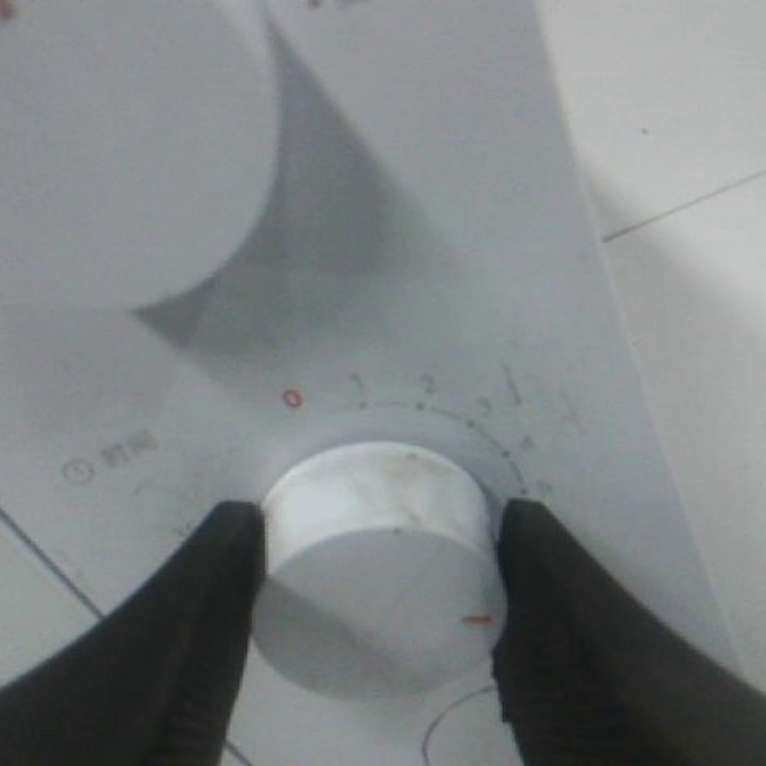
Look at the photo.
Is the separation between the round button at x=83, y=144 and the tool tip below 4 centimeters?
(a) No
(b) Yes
a

